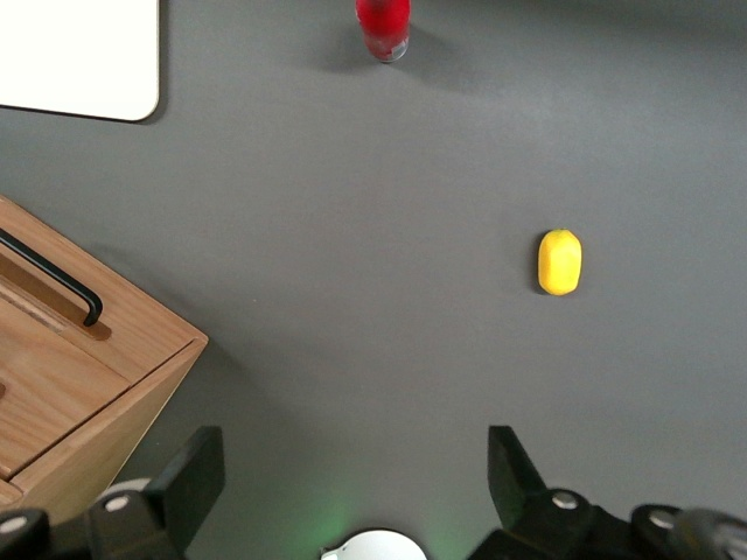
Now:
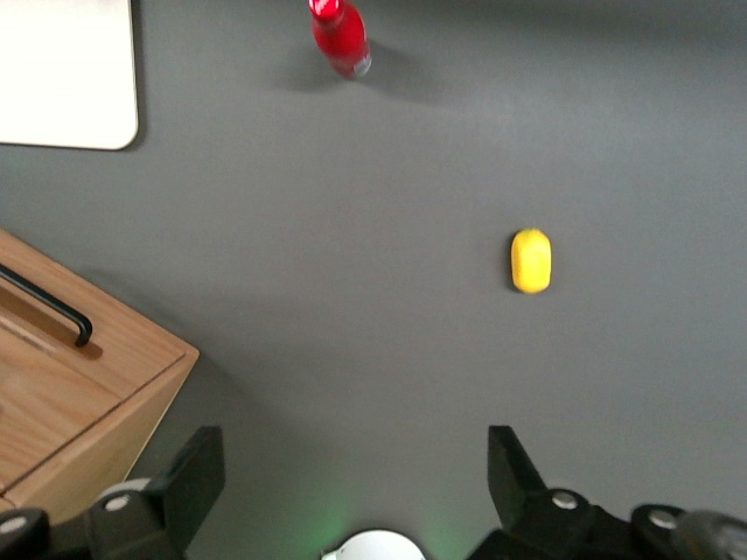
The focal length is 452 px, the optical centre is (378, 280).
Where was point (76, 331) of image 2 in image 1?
[85, 310]
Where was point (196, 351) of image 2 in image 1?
[205, 337]
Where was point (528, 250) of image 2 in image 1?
[558, 251]
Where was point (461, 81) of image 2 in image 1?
[500, 71]
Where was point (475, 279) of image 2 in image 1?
[499, 278]
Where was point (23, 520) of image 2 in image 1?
on the gripper
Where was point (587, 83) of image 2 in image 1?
[629, 82]
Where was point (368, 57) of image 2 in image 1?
[406, 40]
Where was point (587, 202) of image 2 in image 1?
[619, 205]
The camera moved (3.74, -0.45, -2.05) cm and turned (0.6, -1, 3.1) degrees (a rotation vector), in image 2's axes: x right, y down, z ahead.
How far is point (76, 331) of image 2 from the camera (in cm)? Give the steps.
Match in image 1: (85, 310)
Lens distortion: small
Without the rotation = (85, 310) rotated by (-0.6, 1, -3.1) degrees = (98, 330)
Shift in x = 98 - 76 = 22 px
Pixels from centre = 98 - 378 = -280 px
Depth = (focal length · move right - pixels from centre · move ahead) / shift = (452 · 3.74 - (-280) · (-2.05)) / 22 = (1690.48 - 574) / 22 = 1116.48 / 22 = 50.7 cm
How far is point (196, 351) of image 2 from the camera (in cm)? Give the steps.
Match in image 1: (205, 337)
Lens distortion: small
Without the rotation = (205, 337) rotated by (-0.6, 1, -3.1) degrees = (217, 350)
Shift in x = 217 - 196 = 21 px
Pixels from centre = 217 - 378 = -161 px
Depth = (focal length · move right - pixels from centre · move ahead) / shift = (452 · 3.74 - (-161) · (-2.05)) / 21 = (1690.48 - 330.05) / 21 = 1360.43 / 21 = 64.8 cm
